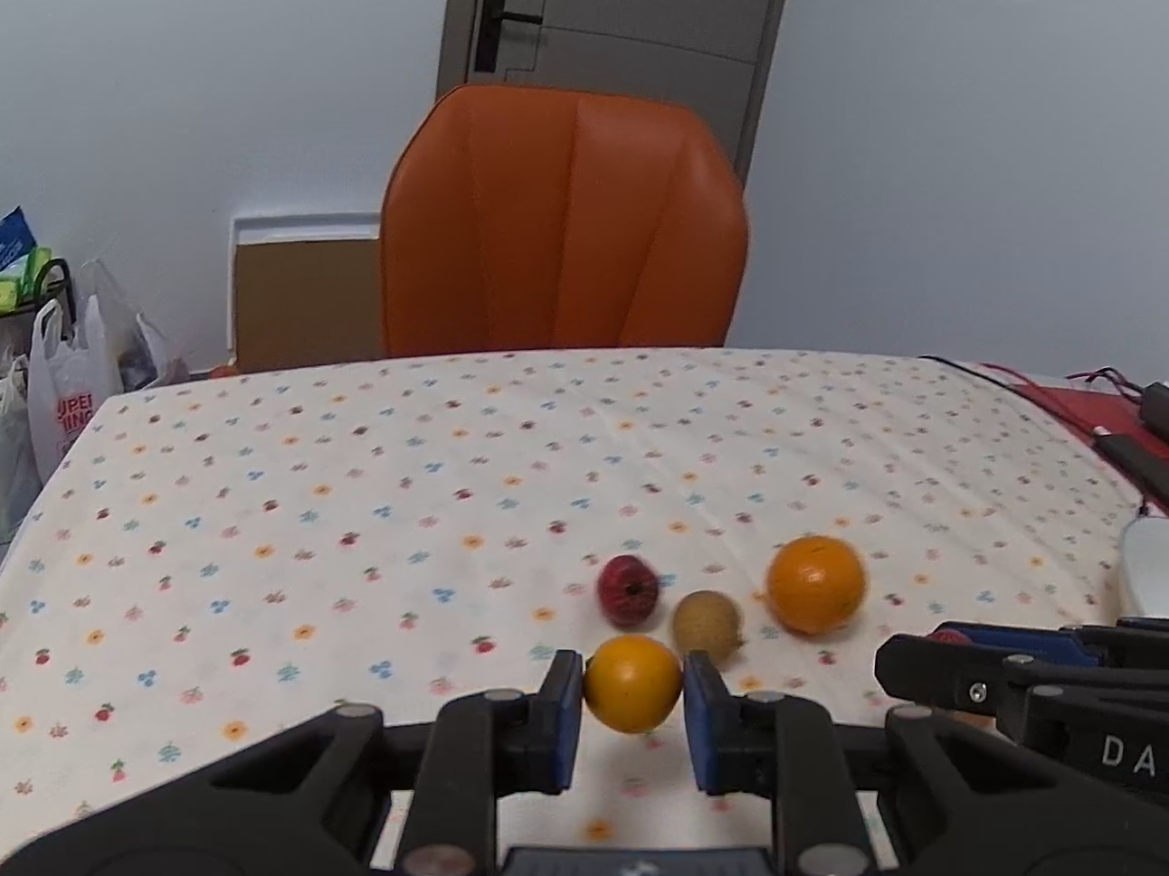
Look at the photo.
* **the small orange fruit @ (813, 579)_width (metres):** 0.040
* **distance from camera to the small orange fruit @ (813, 579) (metres):** 0.248
